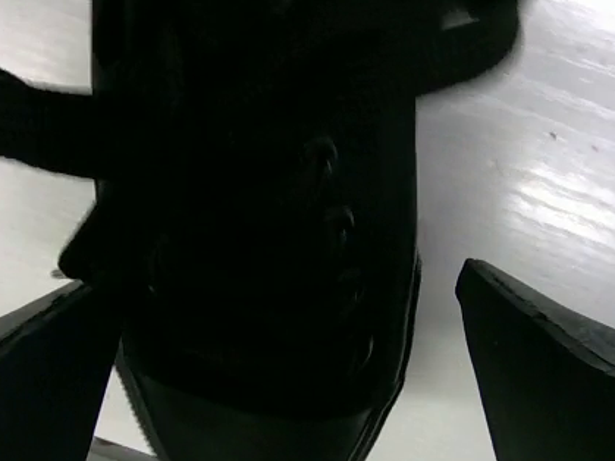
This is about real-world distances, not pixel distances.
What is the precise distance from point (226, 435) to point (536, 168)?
0.360 ft

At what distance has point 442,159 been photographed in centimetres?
16.3

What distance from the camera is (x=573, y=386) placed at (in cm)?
8.7

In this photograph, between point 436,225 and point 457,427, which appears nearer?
point 436,225

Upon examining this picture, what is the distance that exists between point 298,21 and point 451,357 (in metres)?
0.124

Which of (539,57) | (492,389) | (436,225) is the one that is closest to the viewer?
(492,389)

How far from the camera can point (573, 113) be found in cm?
15.3

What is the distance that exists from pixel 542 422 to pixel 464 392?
96 mm

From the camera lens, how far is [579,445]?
8.6cm

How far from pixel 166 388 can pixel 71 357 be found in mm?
34

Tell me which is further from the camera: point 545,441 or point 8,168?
point 8,168

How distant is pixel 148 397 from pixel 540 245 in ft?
0.382

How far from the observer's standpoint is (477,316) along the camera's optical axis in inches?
5.42

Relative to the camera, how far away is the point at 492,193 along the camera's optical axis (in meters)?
0.165

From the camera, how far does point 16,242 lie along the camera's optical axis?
7.56 inches

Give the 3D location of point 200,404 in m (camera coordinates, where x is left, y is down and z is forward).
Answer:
(0.027, 0.043, 0.146)

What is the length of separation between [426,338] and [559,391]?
0.095 m

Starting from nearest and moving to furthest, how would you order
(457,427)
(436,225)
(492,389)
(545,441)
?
(545,441) < (492,389) < (436,225) < (457,427)

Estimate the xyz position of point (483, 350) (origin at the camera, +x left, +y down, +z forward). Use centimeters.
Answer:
(-4.0, 2.7, 13.3)

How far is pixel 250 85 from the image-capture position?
0.108 m

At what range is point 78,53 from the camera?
164 millimetres

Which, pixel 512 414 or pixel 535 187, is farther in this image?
pixel 535 187

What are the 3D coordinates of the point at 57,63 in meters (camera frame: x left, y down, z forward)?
(0.073, -0.048, 0.166)
